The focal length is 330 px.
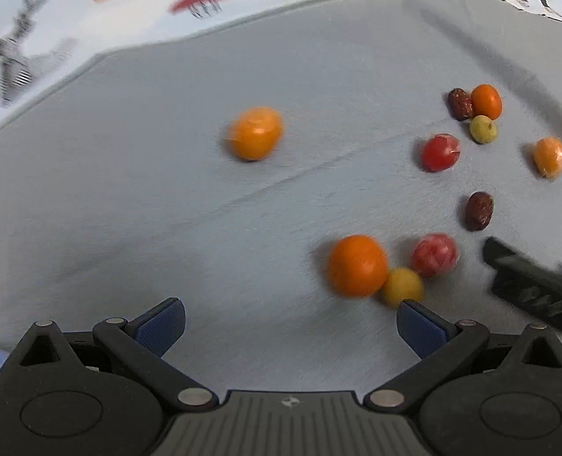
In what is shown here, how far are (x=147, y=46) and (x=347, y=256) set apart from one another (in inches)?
11.15

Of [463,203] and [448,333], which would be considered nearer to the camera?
[448,333]

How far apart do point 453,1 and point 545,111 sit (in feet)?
0.675

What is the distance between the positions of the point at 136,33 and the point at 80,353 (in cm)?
34.1

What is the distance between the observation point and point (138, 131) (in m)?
0.241

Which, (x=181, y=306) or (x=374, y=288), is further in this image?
(x=374, y=288)

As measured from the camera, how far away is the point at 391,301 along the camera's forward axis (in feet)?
0.622

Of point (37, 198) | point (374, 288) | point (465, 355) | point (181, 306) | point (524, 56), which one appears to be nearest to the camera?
point (465, 355)

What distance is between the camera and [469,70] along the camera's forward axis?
0.931 ft

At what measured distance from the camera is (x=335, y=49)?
0.281 m

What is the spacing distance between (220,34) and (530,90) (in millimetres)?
351

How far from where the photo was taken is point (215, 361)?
18.2cm

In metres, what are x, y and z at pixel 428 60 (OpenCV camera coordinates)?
(0.153, -0.176, 0.284)

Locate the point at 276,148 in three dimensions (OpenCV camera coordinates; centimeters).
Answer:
(-0.3, -5.9, 23.8)

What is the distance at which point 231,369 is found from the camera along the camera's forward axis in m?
0.181

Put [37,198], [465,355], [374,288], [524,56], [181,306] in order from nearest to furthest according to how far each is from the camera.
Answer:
[465,355]
[181,306]
[374,288]
[37,198]
[524,56]

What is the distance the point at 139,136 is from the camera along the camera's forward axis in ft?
0.785

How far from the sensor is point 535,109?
0.265 m

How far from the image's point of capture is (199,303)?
0.196 metres

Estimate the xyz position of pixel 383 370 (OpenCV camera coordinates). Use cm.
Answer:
(6.3, 8.9, 18.2)

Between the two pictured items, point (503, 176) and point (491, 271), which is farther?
point (503, 176)

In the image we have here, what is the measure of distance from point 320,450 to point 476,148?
28.3 centimetres

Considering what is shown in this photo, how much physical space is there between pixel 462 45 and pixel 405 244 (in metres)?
0.274
